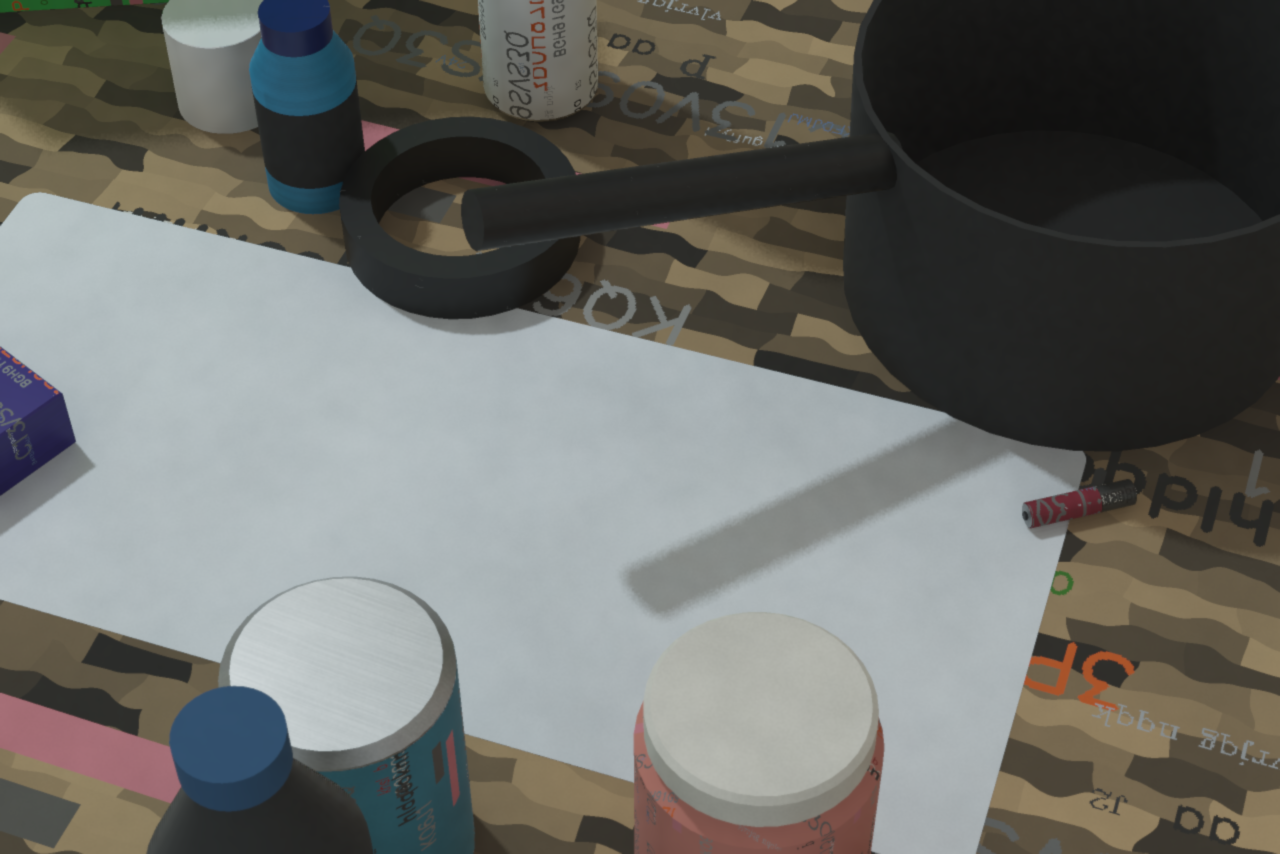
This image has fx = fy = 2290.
I need to know which is nearer the camera, the bottle located at (305, 105) or the jar located at (757, 743). -> jar
I'm wondering how far the bottle located at (305, 105) is from the jar located at (757, 743). Use centimetres. -> 41.4
For my depth test, please say which of pixel (1066, 588) and pixel (384, 143) is the farther object. -> pixel (384, 143)
From where this photo was taken, how far away is the battery located at (1079, 503), in centimetres? -> 88.3
Please tell me whether pixel (882, 847) or pixel (1117, 81) is farther from the camera. -> pixel (1117, 81)
200 cm — is pixel (300, 0) closer than that to the camera? -> Yep
Need depth of pixel (287, 16) from the camera. Use centimetres. -> 95.0
